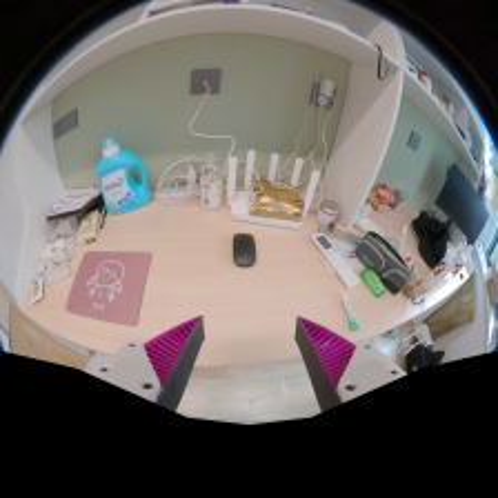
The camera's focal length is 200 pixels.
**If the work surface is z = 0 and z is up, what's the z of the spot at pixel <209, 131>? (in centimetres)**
22.8 cm

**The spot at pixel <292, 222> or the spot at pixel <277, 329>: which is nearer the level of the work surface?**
The spot at pixel <277, 329>

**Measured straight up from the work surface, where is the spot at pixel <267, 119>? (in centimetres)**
27.8 cm

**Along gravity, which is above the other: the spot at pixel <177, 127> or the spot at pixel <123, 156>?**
The spot at pixel <177, 127>

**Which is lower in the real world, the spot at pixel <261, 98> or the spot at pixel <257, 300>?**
The spot at pixel <257, 300>

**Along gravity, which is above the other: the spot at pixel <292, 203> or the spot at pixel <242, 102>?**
The spot at pixel <242, 102>

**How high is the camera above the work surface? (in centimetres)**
39.3 cm

